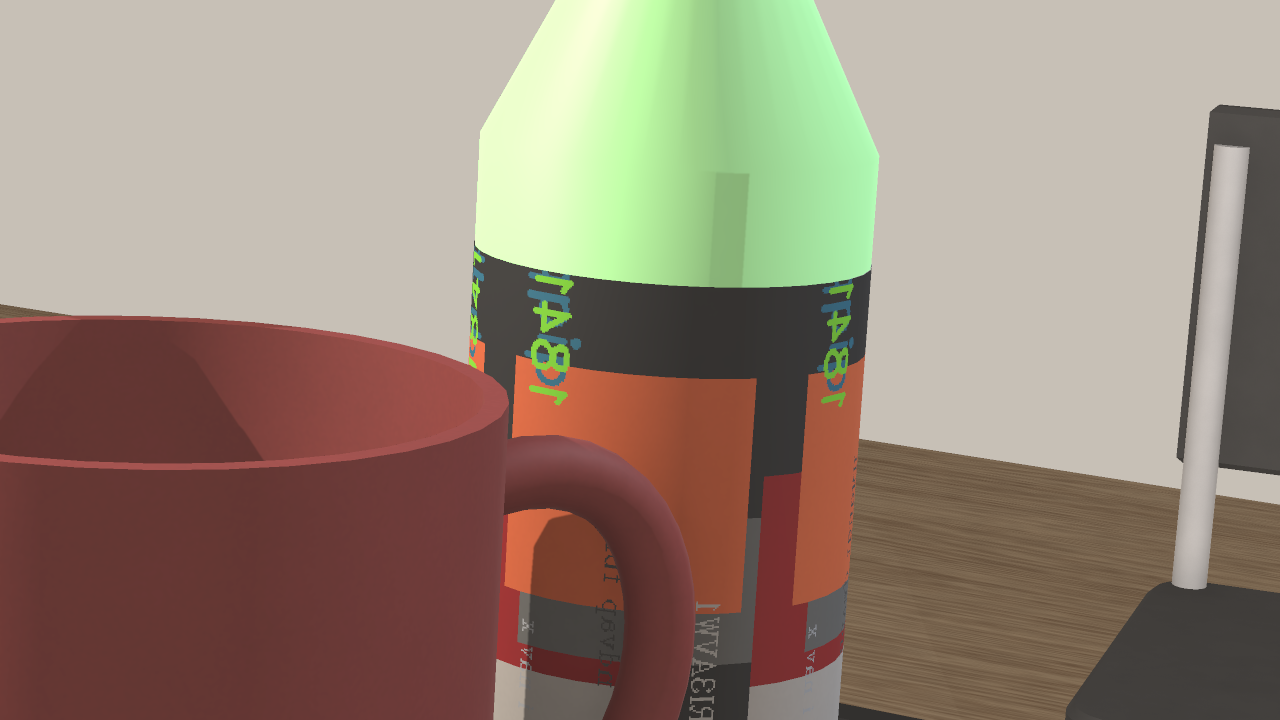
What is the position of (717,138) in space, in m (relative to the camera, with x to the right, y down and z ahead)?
(0.011, -0.031, 0.393)

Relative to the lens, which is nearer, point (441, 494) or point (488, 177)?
point (441, 494)

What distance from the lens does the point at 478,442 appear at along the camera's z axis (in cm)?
33.7

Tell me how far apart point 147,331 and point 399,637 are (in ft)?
0.274

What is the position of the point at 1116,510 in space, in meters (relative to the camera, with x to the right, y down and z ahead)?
(0.755, 0.238, 4.516)

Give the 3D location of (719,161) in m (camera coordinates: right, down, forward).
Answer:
(0.011, -0.027, 0.392)

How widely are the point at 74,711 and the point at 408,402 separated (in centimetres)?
8.2

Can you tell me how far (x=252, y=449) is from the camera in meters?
0.395

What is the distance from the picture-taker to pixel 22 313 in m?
5.598

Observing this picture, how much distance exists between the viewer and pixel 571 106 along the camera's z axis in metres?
0.398

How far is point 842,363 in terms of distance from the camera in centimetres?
41.0

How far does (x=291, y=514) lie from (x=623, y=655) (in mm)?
93

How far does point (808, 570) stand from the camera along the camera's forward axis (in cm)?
41.2

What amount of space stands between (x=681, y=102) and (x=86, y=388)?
91 mm

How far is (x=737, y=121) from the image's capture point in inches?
15.51

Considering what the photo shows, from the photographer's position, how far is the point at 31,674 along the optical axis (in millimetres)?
312

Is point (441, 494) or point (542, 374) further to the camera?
point (542, 374)

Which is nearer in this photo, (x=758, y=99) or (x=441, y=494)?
(x=441, y=494)

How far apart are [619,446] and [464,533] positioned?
6.5cm

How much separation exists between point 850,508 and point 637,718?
50 millimetres

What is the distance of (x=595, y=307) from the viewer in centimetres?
39.7
